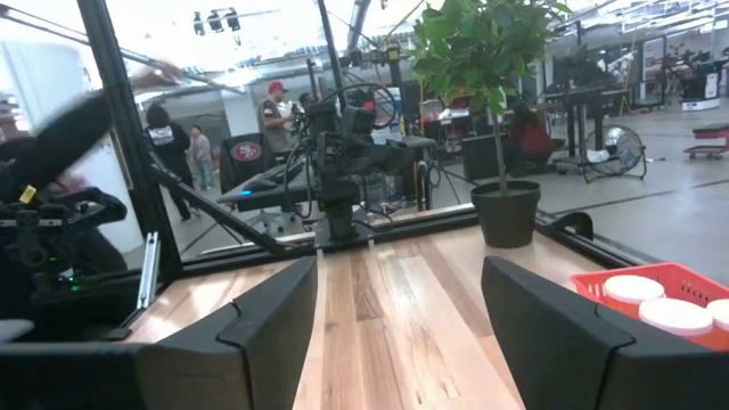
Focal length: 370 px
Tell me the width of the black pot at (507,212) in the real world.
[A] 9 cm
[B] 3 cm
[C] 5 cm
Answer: A
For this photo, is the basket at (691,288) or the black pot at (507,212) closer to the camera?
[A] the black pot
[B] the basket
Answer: B
